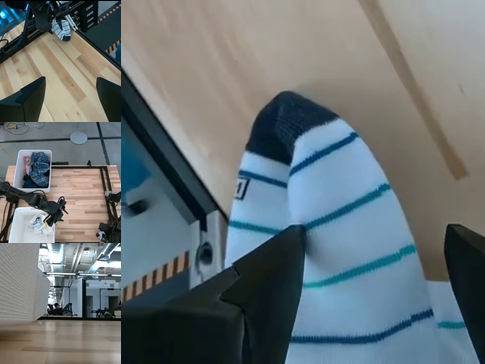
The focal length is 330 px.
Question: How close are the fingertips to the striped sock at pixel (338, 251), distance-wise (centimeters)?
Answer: 1.3 cm.

